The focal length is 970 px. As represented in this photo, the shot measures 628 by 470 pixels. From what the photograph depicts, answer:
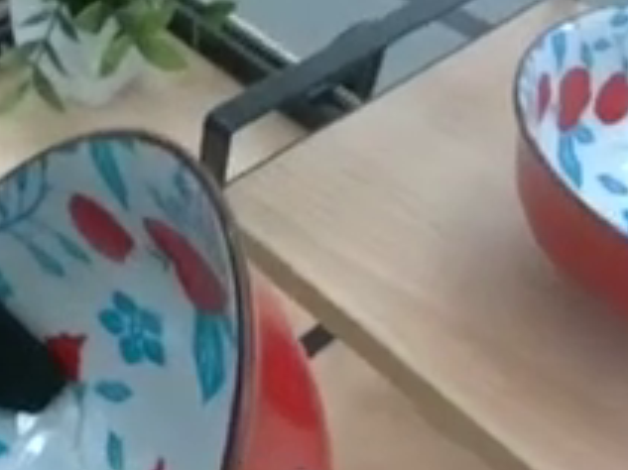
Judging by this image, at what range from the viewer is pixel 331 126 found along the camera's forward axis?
1.146 ft

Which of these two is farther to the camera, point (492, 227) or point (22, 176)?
point (492, 227)

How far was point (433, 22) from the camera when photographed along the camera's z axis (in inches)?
14.26

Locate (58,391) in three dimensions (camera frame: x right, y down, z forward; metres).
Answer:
(-0.050, 0.030, 0.181)

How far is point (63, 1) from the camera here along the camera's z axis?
19.56 inches

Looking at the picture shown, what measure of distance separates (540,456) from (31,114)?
376 millimetres

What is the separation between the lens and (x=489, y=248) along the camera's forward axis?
12.62 inches

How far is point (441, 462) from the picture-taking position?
0.44 metres

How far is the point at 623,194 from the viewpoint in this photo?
0.33m

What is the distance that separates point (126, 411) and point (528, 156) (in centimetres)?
14.9

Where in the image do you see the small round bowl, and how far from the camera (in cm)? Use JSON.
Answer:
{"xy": [40, 447], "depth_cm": 18.0}

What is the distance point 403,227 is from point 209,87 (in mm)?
294

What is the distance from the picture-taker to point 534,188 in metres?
0.28

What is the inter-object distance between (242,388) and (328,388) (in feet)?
1.16

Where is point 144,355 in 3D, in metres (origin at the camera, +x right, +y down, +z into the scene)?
(-0.030, 0.021, 0.171)

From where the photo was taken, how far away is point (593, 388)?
11.38 inches
